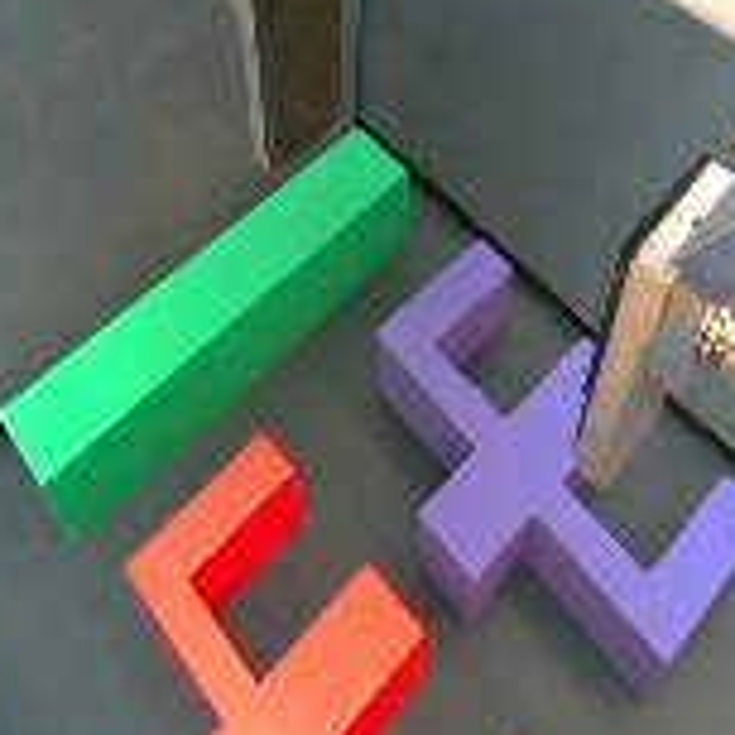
range to the purple block @ column 535, row 468 (millimetres)	295
point column 108, row 338 depth estimate (millimetres)	323
distance point column 554, row 540 to the purple block @ column 535, row 468 (millimetres)	24
camera depth of point column 69, row 329 (millimetres)	353
lens-to-point column 554, row 540 distance (millimetres)	283
point column 396, row 511 z distance from camera (millimetres)	322
